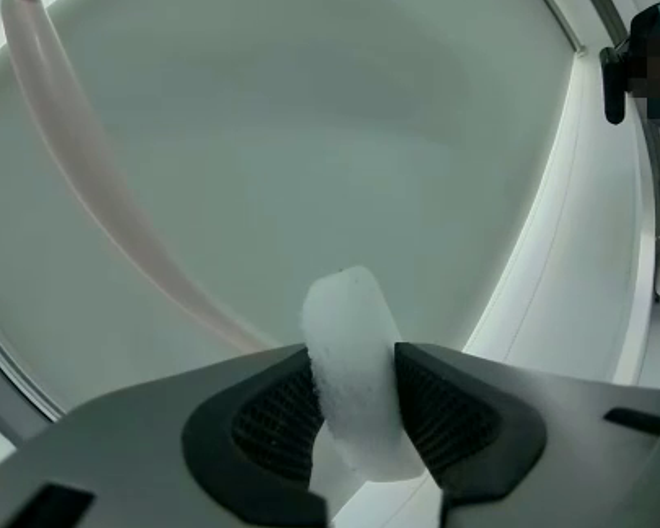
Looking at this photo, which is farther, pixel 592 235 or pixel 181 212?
pixel 592 235

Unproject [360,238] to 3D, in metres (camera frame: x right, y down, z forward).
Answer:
(0.035, -0.029, 0.280)

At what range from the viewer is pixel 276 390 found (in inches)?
2.98

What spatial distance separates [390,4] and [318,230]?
375mm

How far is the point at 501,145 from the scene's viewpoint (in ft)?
1.143

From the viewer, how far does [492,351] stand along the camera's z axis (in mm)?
342

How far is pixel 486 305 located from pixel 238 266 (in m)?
0.385

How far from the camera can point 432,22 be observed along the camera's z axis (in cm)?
27.3

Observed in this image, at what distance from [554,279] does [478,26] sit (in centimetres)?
53.4

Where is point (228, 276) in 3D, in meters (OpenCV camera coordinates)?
(-0.100, 0.013, 0.241)

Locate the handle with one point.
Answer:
(110,194)

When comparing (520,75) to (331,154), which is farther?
(520,75)

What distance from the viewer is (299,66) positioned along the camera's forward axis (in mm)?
228

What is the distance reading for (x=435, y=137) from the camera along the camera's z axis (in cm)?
29.8

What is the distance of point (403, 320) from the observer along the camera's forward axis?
12.42 inches

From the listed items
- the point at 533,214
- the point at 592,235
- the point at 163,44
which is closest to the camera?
the point at 163,44

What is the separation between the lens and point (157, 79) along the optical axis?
186mm

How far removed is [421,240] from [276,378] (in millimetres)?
277
